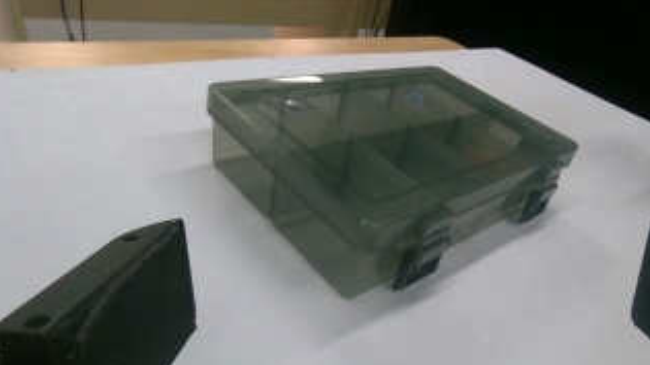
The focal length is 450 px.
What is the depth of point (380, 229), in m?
0.179
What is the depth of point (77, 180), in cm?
22.4
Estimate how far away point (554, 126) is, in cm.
45.9
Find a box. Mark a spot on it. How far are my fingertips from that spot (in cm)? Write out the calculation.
Where the fingertips would meet: pixel (405, 235), depth ≈ 11.2 cm
Box: pixel (382, 166), depth ≈ 21.9 cm
Ahead = object depth - fingertip depth = 21.9 - 11.2 = 10.7 cm
Right of the fingertips ≈ -0.1 cm
Down from the fingertips ≈ -3.2 cm
Total distance = √(ahead² + right² + down²) = √(10.7² + (-0.1)² + (-3.2)²) = 11.2 cm
